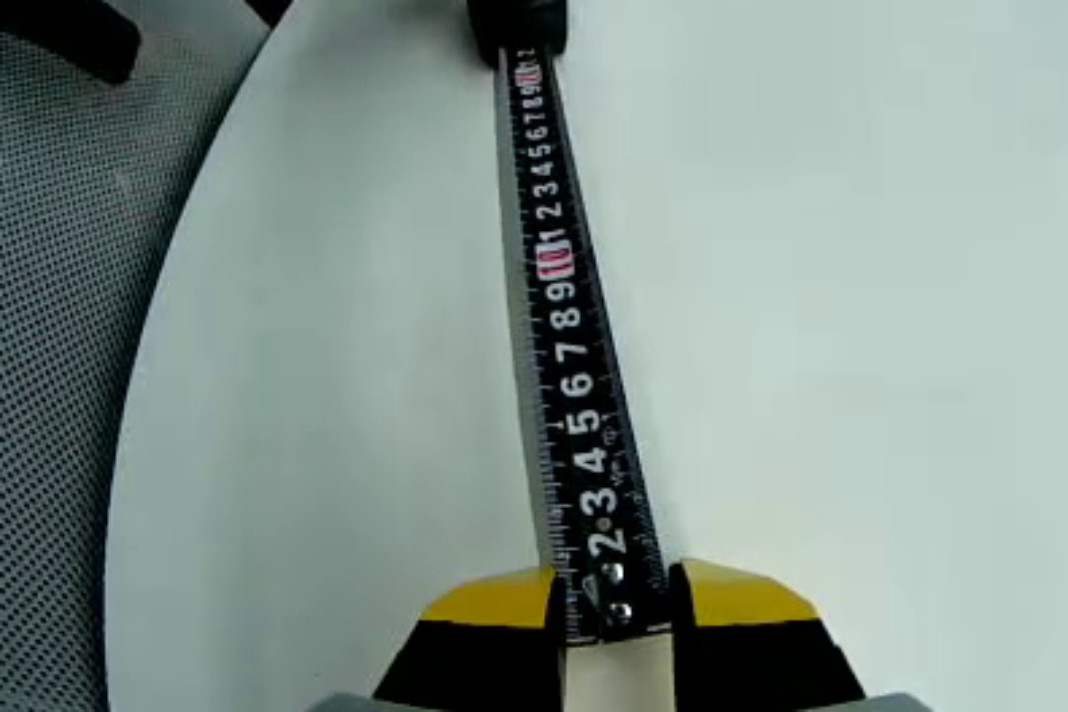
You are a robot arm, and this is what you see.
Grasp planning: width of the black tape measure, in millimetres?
roughly 24 millimetres
